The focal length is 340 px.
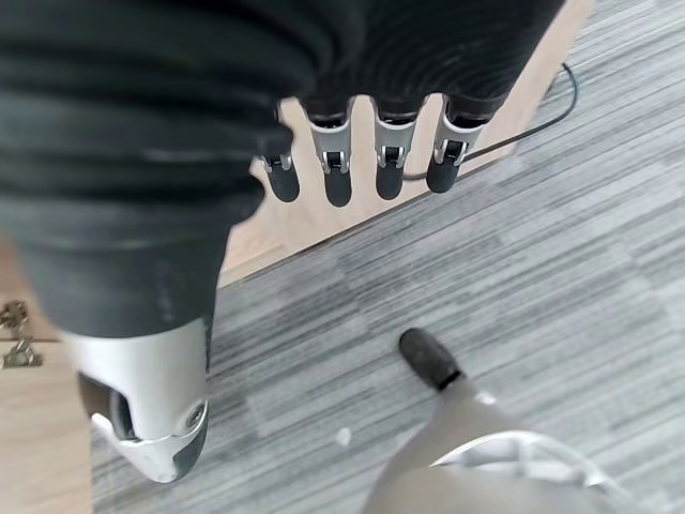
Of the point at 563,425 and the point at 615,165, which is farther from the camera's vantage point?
the point at 615,165

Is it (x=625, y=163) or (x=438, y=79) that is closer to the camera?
(x=438, y=79)

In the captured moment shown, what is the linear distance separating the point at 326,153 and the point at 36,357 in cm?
59.6

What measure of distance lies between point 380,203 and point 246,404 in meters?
0.439

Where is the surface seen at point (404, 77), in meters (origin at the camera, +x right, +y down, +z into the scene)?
(0.017, -0.042, 0.074)

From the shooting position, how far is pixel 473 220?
634mm

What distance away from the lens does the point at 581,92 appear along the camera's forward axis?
0.658m

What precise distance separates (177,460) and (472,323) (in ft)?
1.888

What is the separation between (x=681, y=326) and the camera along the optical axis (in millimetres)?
554

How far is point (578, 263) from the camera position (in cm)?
59.5

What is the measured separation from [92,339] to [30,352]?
0.607m

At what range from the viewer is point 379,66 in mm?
69

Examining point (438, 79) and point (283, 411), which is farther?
point (283, 411)

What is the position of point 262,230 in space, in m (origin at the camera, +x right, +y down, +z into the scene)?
(-0.099, -0.065, 0.534)

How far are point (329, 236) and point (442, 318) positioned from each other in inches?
10.15

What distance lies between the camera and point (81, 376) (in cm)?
7.8

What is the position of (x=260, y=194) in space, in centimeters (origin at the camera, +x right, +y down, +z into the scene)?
(-1.4, -1.7, 7.2)

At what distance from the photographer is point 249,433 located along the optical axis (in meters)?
0.612

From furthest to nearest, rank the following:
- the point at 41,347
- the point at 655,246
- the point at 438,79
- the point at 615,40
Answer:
the point at 615,40 → the point at 655,246 → the point at 41,347 → the point at 438,79

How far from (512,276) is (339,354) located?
338 millimetres

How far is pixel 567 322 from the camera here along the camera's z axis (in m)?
0.579

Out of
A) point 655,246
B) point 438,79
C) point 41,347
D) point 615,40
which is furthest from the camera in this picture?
point 615,40

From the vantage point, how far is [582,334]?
573 mm
